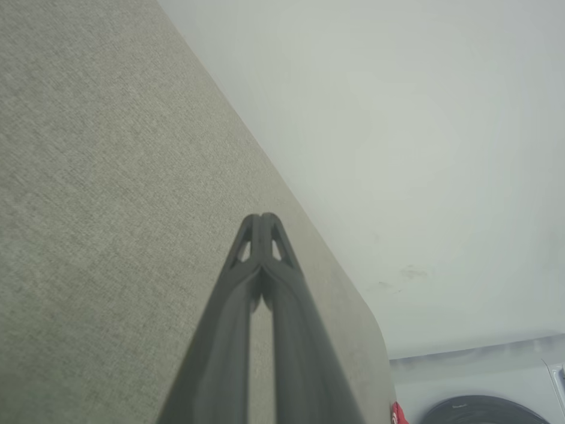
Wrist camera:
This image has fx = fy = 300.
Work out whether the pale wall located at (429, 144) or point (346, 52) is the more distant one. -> The pale wall located at (429, 144).
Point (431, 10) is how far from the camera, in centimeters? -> 46.4 cm.
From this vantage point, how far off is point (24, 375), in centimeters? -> 12.0 cm.
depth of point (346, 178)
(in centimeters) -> 67.7 cm.
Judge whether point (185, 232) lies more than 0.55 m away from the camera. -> No.
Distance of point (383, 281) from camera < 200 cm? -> Yes.
